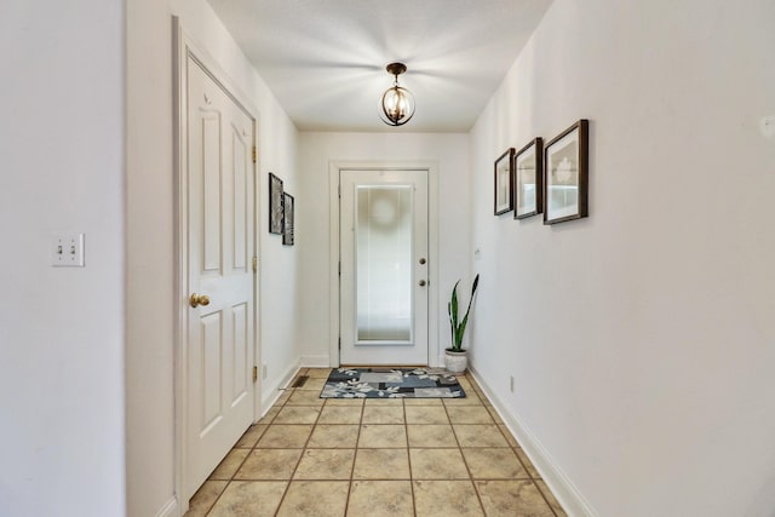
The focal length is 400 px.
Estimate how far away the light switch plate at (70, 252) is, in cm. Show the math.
Edges: (68, 234), (68, 267)
Real size ≈ 10.9 cm
Size in the image = 267 − 234 = 33 px
Distance from the camera = focal length × real size ÷ size in the image = 400 × 10.9 ÷ 33 = 132.1 cm
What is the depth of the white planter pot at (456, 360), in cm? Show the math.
Edges: (456, 351), (456, 373)
Real size ≈ 21.0 cm
Size in the image = 373 − 351 = 22 px
Distance from the camera = focal length × real size ÷ size in the image = 400 × 21.0 ÷ 22 = 381.8 cm
